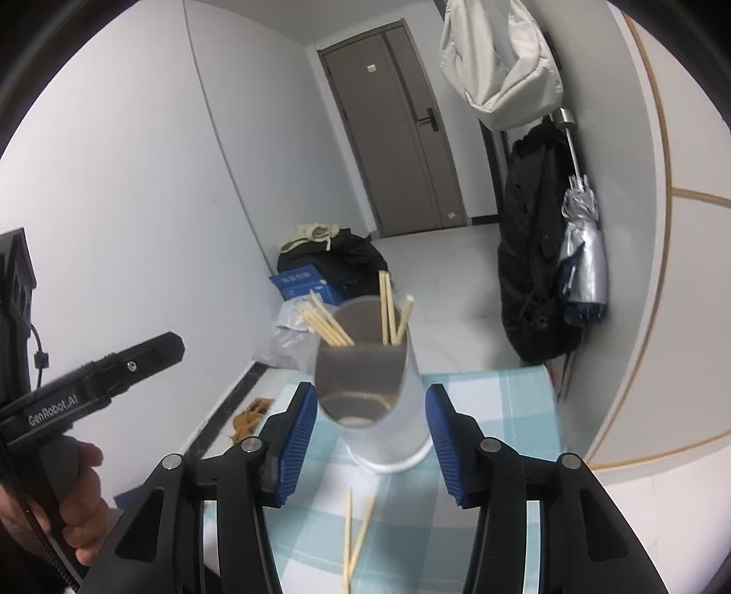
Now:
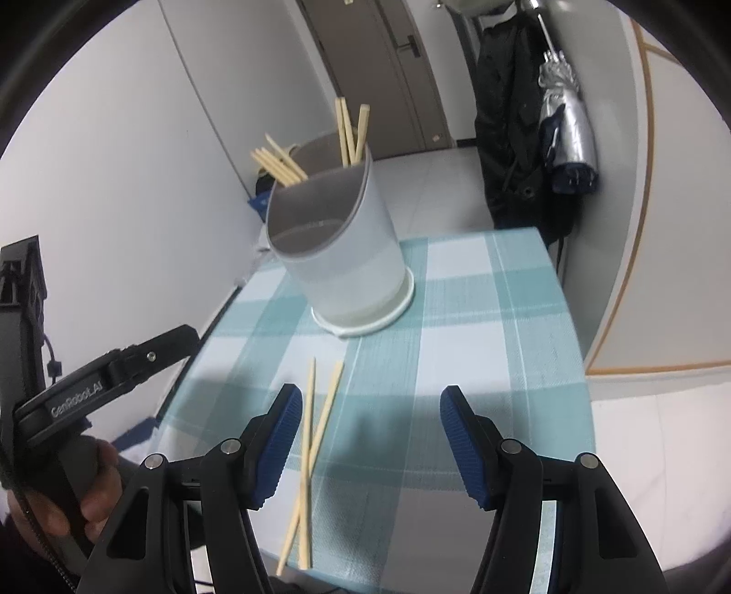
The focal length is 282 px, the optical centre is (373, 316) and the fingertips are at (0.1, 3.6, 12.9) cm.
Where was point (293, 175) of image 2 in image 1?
[338, 336]
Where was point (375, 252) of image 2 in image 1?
[408, 420]
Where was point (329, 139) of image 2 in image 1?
[372, 305]
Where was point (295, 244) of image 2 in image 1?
[341, 411]
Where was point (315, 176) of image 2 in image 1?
[359, 345]
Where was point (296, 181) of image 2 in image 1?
[341, 343]
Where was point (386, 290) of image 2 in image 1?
[414, 442]
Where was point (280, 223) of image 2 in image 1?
[326, 382]
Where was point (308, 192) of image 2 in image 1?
[352, 360]
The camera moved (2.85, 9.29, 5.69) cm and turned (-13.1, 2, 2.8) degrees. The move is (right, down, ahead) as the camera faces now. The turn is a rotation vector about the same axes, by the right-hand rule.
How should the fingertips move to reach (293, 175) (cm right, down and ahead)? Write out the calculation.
Match in image 1: (338, 336)
Lens distortion: too large to triangulate
Depth by eye ≈ 24.9 cm
Right of the camera ≈ -8.0 cm
Down from the camera ≈ -14.2 cm
From the fingertips = (right, down, depth) - fingertips = (-8.0, -14.2, 24.9) - (0.1, 3.6, 12.9) = (-8.1, -17.8, 12.0) cm
If I closed now, would that point be between the fingertips? no
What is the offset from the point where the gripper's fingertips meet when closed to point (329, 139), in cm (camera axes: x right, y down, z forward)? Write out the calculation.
Match in image 1: (372, 305)
Lens distortion: too large to triangulate
Depth by eye ≈ 23.3 cm
Right of the camera ≈ -4.2 cm
Down from the camera ≈ -17.3 cm
From the fingertips = (right, down, depth) - fingertips = (-4.2, -17.3, 23.3) - (0.1, 3.6, 12.9) = (-4.3, -20.9, 10.4) cm
If I closed now, would that point be between the fingertips? no
